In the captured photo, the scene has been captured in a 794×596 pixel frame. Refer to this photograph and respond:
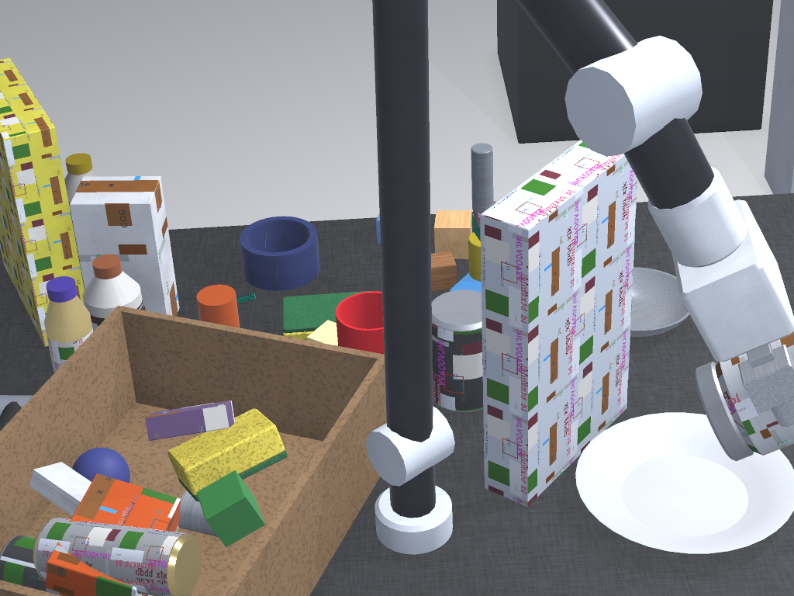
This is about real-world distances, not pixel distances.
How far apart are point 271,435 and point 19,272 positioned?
0.482 m

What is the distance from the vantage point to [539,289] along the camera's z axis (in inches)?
54.67

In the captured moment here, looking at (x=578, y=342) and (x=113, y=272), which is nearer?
(x=578, y=342)

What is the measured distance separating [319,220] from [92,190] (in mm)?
1488

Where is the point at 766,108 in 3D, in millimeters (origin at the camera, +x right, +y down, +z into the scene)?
(829, -426, 3521)

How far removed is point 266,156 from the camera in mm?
3430

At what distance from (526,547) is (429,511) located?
97mm

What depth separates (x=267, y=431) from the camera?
4.823 ft

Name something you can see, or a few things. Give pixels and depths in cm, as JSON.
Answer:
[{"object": "can", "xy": [457, 351], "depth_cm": 159.0}, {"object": "cube", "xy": [443, 271], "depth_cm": 182.4}]

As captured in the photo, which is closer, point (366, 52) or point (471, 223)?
point (471, 223)

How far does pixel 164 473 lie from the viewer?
1569 mm

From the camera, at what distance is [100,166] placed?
342.4 cm

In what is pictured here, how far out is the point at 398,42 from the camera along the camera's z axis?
1181 mm

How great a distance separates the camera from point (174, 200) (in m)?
3.282

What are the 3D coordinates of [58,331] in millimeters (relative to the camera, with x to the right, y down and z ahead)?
(-350, 35, 1623)

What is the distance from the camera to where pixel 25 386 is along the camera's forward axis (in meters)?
1.710

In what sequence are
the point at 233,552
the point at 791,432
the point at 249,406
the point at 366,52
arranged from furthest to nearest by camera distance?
the point at 366,52, the point at 249,406, the point at 233,552, the point at 791,432

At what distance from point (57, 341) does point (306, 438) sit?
0.279 meters
